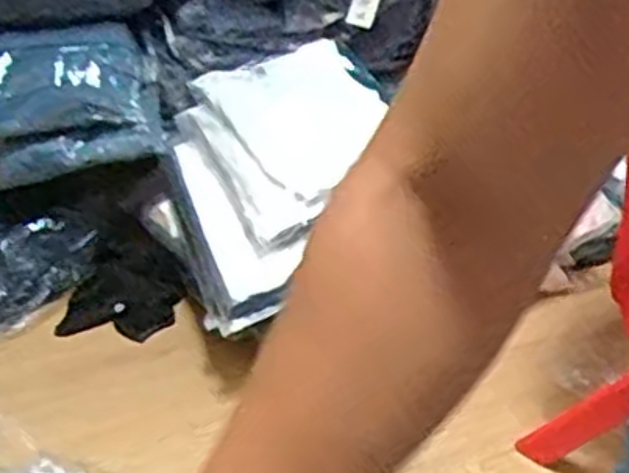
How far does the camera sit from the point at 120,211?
4.004 ft

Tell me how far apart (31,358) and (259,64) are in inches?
19.42

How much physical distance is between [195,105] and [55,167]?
0.674 ft

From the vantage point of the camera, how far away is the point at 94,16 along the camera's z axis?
1.226 metres

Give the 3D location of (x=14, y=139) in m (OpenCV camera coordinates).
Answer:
(-0.378, -0.122, 1.153)

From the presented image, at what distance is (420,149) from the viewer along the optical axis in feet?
1.079

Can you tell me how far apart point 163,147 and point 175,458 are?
407 mm

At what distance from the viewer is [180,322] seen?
1212mm

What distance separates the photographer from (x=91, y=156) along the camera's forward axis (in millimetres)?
1185

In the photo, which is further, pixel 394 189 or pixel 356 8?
pixel 356 8

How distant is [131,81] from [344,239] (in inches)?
35.48

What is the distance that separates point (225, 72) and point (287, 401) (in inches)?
36.14

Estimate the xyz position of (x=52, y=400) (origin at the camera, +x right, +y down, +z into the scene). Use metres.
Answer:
(-0.337, 0.210, 1.161)

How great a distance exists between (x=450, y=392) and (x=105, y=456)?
813mm

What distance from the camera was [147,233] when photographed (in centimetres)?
123.3

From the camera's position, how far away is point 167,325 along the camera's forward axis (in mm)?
1228

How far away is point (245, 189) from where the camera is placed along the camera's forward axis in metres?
1.119

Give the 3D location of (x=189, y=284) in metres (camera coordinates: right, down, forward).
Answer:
(-0.170, 0.066, 1.239)

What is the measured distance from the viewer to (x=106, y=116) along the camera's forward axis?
1.181 metres
